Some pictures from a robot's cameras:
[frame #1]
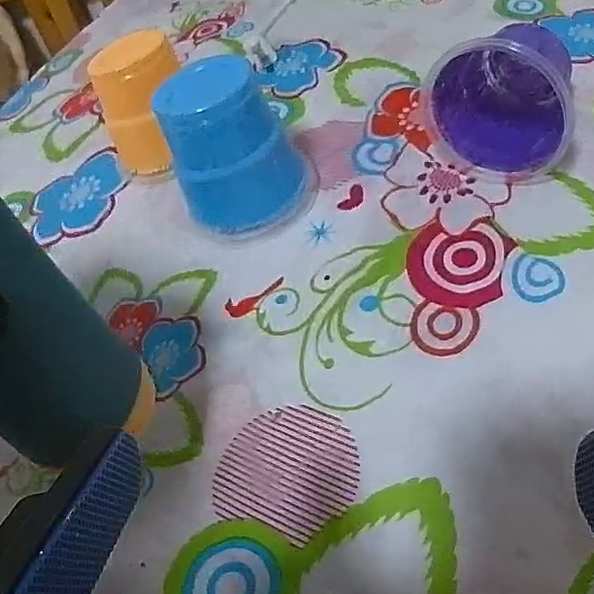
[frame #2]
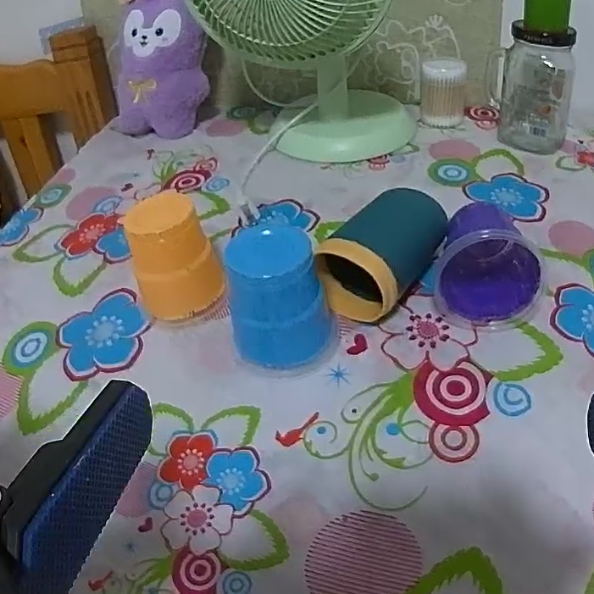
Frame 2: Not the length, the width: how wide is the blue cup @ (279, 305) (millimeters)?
About 56 mm, judging by the image.

